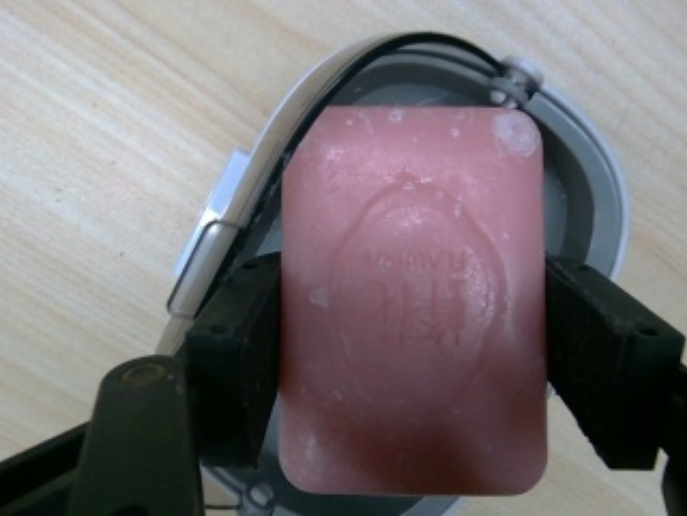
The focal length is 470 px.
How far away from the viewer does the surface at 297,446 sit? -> It's roughly 87 millimetres from the lens.
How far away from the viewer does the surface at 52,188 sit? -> It's roughly 155 millimetres from the lens.
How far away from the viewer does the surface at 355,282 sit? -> It's roughly 84 millimetres from the lens.
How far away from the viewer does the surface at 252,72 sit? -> It's roughly 146 millimetres from the lens.
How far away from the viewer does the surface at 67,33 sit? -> It's roughly 145 millimetres from the lens.
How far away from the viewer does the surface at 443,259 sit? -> It's roughly 82 millimetres from the lens.
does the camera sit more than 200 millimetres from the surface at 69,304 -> No.
